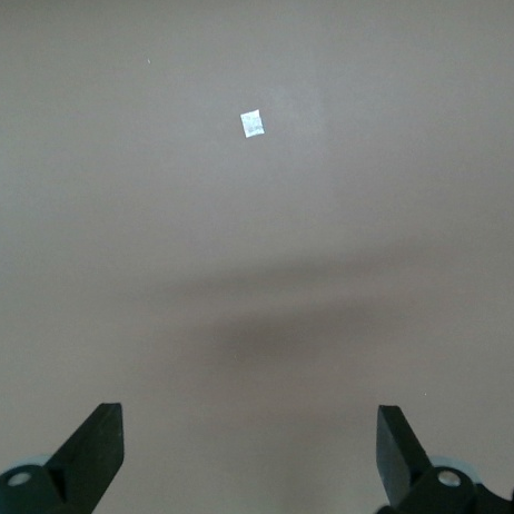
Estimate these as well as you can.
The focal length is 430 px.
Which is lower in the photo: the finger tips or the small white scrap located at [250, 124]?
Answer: The finger tips
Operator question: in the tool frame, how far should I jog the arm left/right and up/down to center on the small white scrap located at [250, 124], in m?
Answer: Left 0.025m, up 0.190m
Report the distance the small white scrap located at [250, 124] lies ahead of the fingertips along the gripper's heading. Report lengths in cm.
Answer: 40.2cm
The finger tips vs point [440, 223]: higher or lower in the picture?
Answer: Lower
